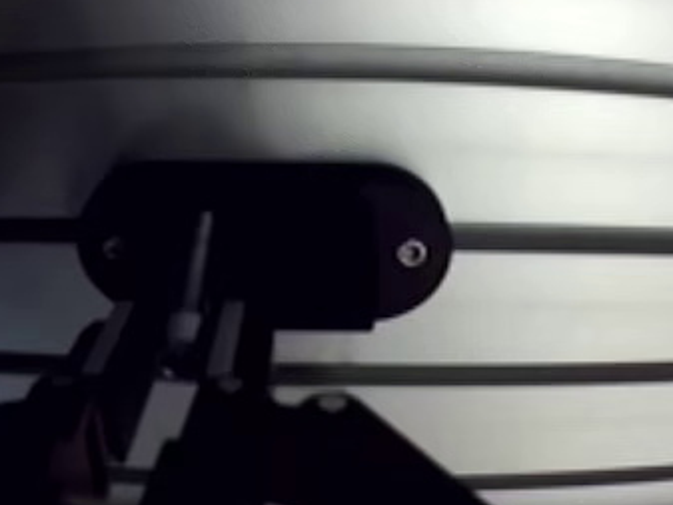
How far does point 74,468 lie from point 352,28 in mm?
125

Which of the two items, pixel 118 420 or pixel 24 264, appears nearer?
pixel 118 420

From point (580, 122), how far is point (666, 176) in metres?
0.033

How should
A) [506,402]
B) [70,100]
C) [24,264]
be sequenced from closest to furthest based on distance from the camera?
[70,100], [24,264], [506,402]

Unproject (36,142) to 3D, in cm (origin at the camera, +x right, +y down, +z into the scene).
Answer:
(-8.4, -3.1, 20.2)

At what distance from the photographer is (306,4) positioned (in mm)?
185

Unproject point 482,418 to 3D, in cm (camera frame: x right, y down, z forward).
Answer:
(4.9, 5.6, 25.1)

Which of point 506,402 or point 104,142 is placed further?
point 506,402

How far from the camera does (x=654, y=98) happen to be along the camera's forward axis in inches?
7.79

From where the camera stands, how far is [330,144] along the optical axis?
0.670 ft

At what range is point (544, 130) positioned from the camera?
0.663ft

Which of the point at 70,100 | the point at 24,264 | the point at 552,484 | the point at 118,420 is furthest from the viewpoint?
the point at 552,484

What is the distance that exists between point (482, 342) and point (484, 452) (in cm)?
4.8

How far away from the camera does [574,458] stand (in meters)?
0.261

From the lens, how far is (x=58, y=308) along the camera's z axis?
22.9 cm

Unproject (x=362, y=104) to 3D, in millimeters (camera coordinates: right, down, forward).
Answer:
(7, -39, 199)

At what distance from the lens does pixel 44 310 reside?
0.751ft

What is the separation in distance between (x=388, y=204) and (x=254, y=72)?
0.162ft

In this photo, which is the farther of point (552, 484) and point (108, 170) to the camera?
point (552, 484)

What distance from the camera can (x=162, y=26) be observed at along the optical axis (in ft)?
0.614

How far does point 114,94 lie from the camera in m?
0.196

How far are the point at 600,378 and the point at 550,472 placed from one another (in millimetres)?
45

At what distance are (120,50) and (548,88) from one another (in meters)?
0.115
